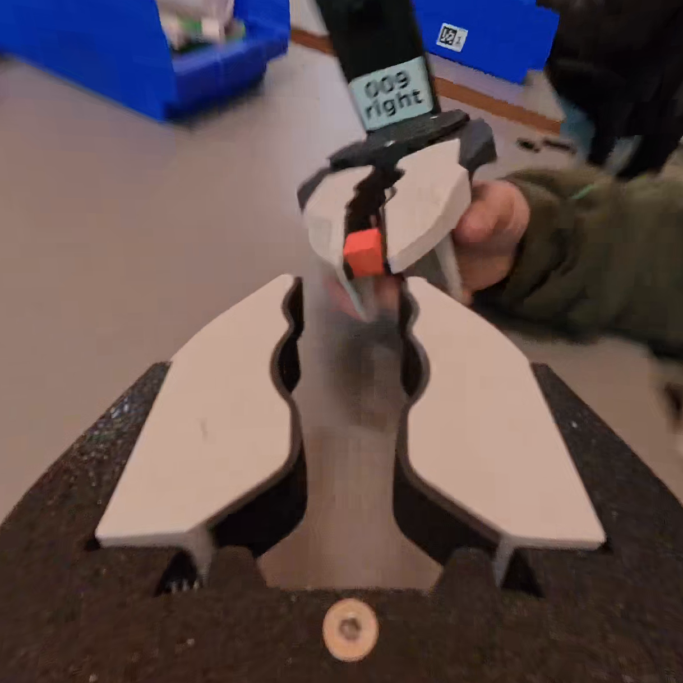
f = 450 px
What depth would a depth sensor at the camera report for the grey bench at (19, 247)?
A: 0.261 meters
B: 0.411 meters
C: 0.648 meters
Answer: A
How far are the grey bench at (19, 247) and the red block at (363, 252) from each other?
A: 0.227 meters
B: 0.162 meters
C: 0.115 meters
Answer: A
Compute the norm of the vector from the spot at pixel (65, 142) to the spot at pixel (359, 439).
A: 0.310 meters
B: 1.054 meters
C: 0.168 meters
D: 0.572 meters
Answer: A
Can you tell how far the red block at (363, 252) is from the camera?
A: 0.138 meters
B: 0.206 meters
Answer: A
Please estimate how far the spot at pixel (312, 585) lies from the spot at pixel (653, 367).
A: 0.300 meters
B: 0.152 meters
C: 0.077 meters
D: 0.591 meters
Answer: A
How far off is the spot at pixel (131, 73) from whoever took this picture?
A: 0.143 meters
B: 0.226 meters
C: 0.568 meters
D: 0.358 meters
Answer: D
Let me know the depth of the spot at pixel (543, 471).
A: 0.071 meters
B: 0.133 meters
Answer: A
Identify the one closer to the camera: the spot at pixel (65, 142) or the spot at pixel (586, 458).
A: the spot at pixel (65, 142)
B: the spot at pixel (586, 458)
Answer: B
